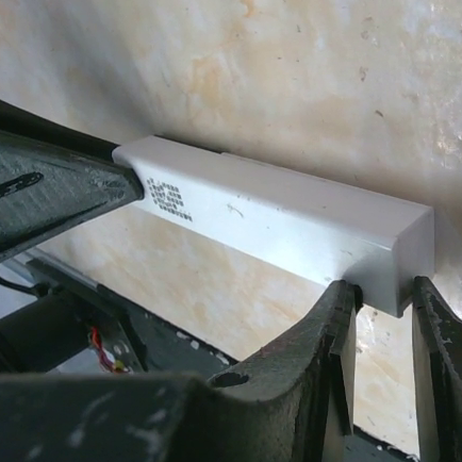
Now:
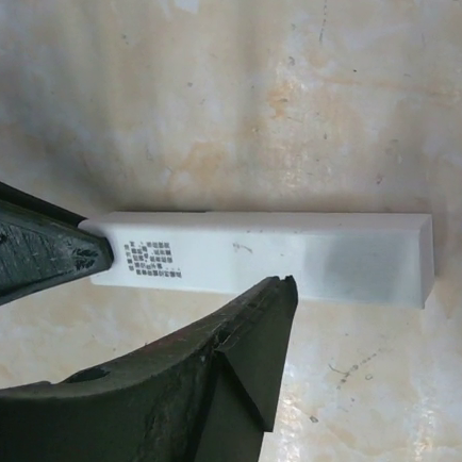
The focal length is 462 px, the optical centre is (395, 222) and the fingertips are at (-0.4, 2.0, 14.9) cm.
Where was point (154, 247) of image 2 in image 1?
[168, 189]
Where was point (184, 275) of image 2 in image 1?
[194, 220]
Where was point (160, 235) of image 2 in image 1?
[171, 179]
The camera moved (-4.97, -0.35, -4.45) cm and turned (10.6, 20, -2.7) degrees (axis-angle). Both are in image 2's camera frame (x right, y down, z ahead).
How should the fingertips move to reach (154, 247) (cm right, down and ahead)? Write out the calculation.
In image 1: (168, 189)
Lens distortion: small
Corrected for the turn = (168, 189) rotated by (-10.6, -20, 2.7) degrees = (-87, 260)
Disparity in x = -87 - 154 = -241 px
Pixels from centre = -87 - 395 = -482 px
Depth = (focal length * move right - pixels from centre * move ahead) / disparity = (462 * (-4.97) - (-482) * (-4.45)) / (-241) = (-2296.14 - 2144.9) / (-241) = -4441.04 / (-241) = 18.4 cm
Right of the camera = (x - centre x) * depth / focal length = (154 - 395) * 18.4 / 462 = -9.6 cm
Down from the camera = (y - centre y) * depth / focal length = (247 - 222) * 18.4 / 462 = 1.0 cm
Offset = (right, down, depth) - fingertips = (-9.6, 1.0, 18.4) - (-0.4, 2.0, 14.9) = (-9.2, -1.0, 3.5) cm
Between the fingers? no
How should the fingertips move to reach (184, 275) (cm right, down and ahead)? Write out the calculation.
In image 1: (194, 220)
Lens distortion: small
Corrected for the turn = (194, 220) rotated by (-10.6, -20, 2.7) degrees = (-52, 302)
Disparity in x = -52 - 184 = -236 px
Pixels from centre = -52 - 395 = -447 px
Depth = (focal length * move right - pixels from centre * move ahead) / disparity = (462 * (-4.97) - (-447) * (-4.45)) / (-236) = (-2296.14 - 1989.15) / (-236) = -4285.29 / (-236) = 18.2 cm
Right of the camera = (x - centre x) * depth / focal length = (184 - 395) * 18.2 / 462 = -8.3 cm
Down from the camera = (y - centre y) * depth / focal length = (275 - 222) * 18.2 / 462 = 2.1 cm
Offset = (right, down, depth) - fingertips = (-8.3, 2.1, 18.2) - (-0.4, 2.0, 14.9) = (-7.9, 0.1, 3.3) cm
Between the fingers? no
